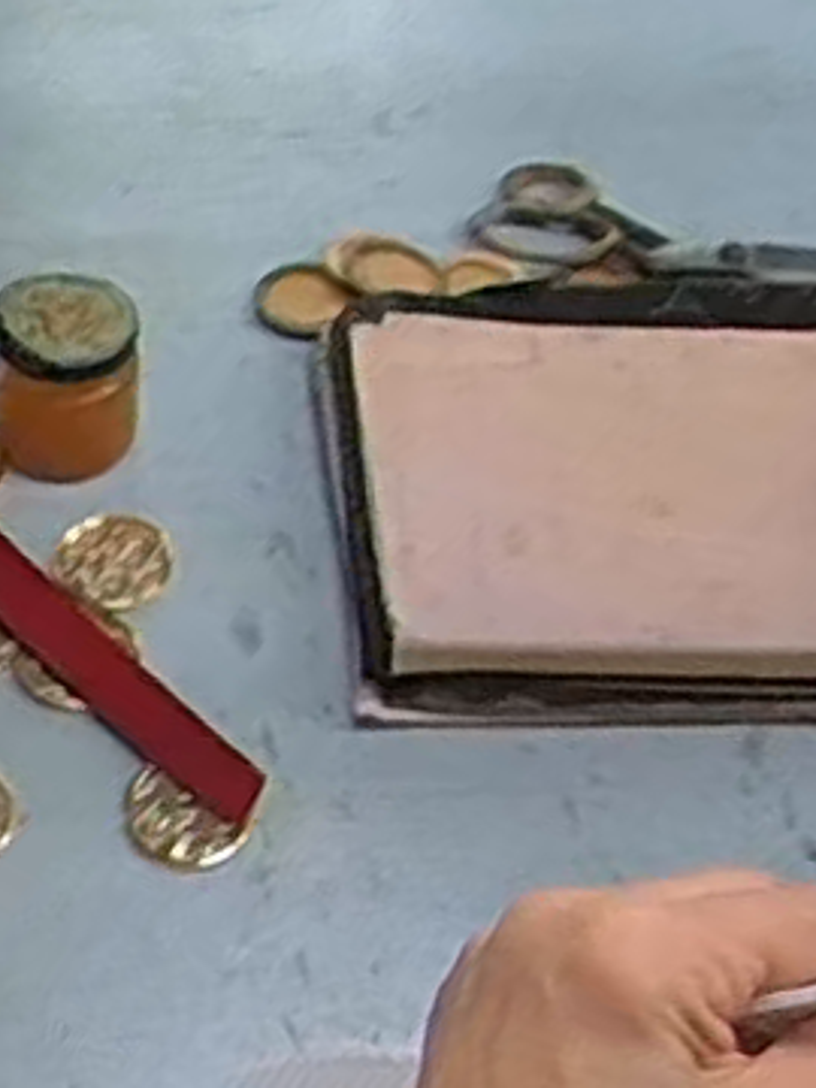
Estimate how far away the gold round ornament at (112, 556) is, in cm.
66.9
